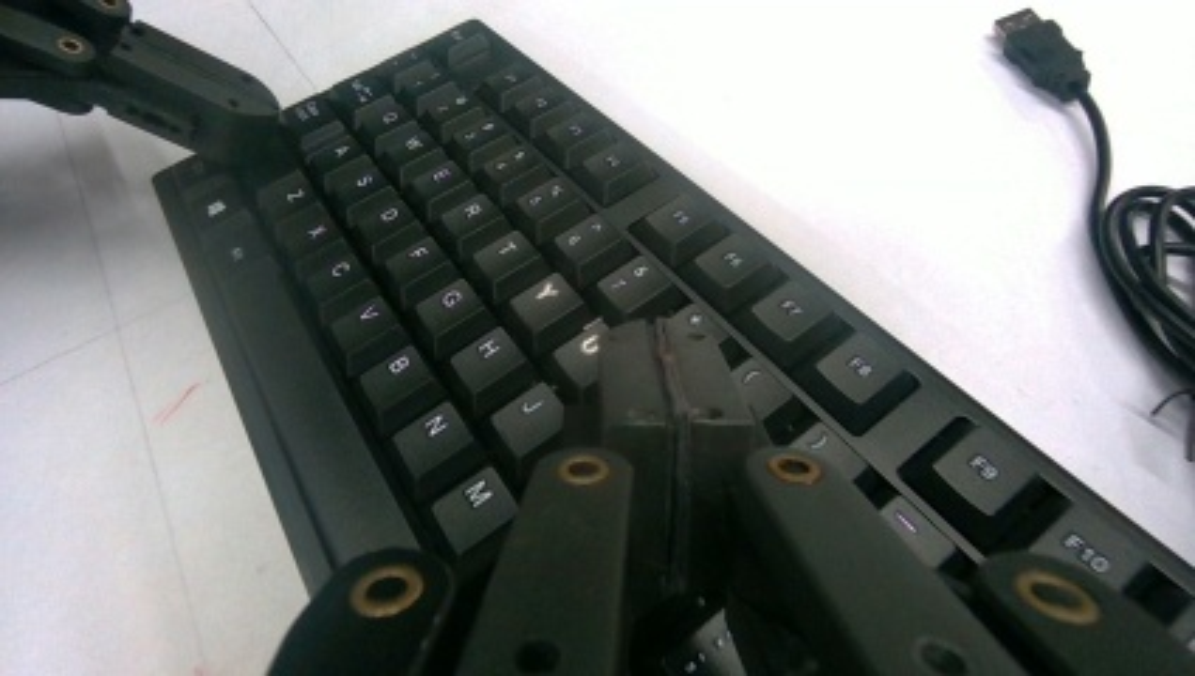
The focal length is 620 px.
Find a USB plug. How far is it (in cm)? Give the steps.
Location: (1038, 49)
Endpoints: (1025, 71), (1061, 36)
Size in pixels = √((1061 - 1025)² + (71 - 36)²) = 50 px
Actual size ≈ 1.6 cm
Distance from the camera = focal length · actual size / size in pixels = 620 · 1.6 / 50 = 19.8 cm
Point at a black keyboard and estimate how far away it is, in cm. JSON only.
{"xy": [421, 268], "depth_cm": 15.5}
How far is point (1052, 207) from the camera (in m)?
0.17
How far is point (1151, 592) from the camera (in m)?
0.10
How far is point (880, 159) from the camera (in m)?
0.19
